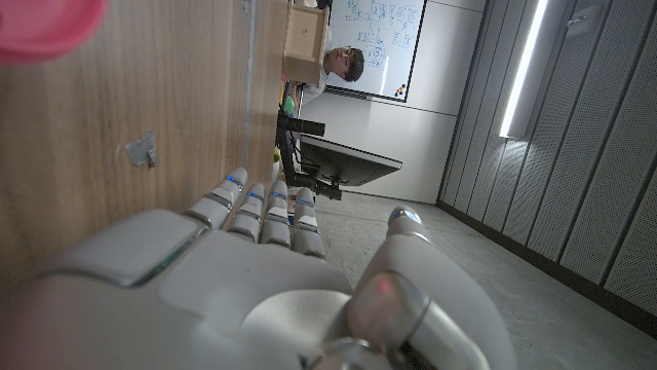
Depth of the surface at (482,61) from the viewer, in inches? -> roughly 81 inches
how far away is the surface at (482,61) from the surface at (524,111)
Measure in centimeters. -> roughly 79 centimeters
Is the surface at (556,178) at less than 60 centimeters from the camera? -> no
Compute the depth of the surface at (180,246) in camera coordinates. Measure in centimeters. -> roughly 6 centimeters
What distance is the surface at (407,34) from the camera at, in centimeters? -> roughly 191 centimeters
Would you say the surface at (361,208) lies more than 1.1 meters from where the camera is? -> yes
